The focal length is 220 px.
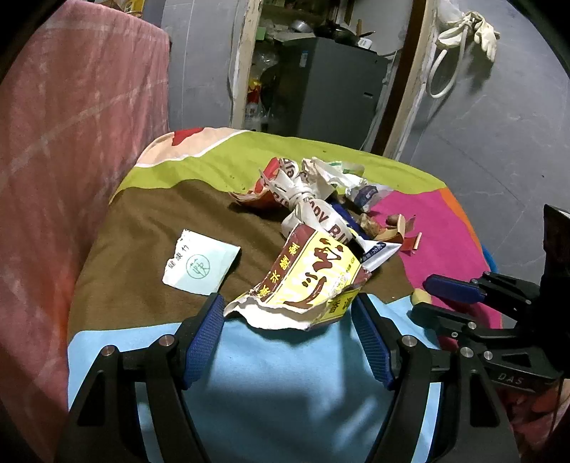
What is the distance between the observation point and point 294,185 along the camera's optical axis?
176 mm

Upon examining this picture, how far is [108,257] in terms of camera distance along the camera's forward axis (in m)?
0.119

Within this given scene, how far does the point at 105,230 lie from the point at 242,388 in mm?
157

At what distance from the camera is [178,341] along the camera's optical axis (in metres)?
0.070

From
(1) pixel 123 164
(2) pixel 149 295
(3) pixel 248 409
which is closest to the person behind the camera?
(3) pixel 248 409

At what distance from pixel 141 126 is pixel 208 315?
37.9cm

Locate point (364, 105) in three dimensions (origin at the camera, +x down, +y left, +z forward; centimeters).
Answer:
(-78.6, -45.5, 103.8)

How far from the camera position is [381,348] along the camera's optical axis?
70 mm

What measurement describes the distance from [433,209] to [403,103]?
802 mm

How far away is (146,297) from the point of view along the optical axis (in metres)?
0.108

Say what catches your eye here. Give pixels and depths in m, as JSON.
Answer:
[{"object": "crinkled yellow wrapper", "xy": [314, 278], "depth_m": 0.102}]

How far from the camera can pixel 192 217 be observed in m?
0.169

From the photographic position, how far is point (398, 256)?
17.9cm

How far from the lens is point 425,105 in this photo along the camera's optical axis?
69.9 cm

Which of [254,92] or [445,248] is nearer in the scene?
[445,248]

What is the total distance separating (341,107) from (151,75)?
102.1 centimetres

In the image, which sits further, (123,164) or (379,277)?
(123,164)

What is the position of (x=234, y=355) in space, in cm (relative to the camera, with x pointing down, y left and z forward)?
(5.9, 2.7, 10.0)
